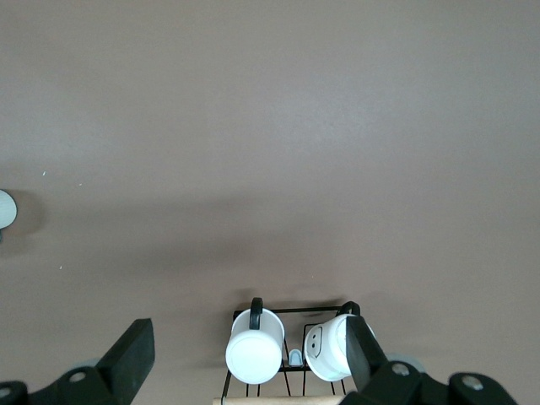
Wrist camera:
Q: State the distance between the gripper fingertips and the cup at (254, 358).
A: Something like 14.2in.
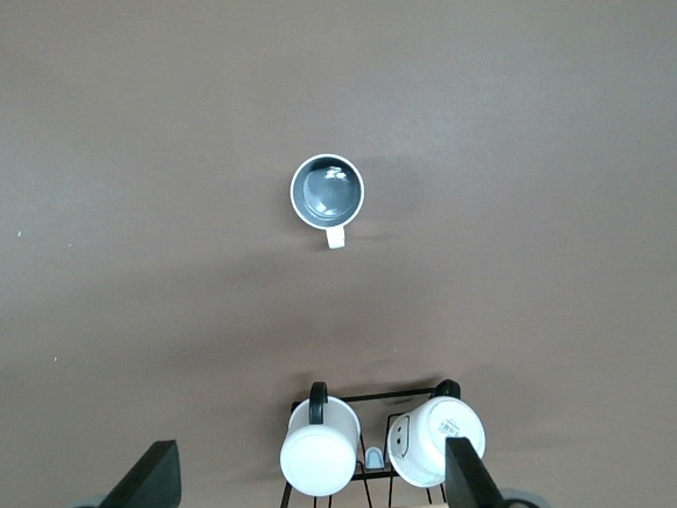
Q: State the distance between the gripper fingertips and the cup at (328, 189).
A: Something like 17.0in.
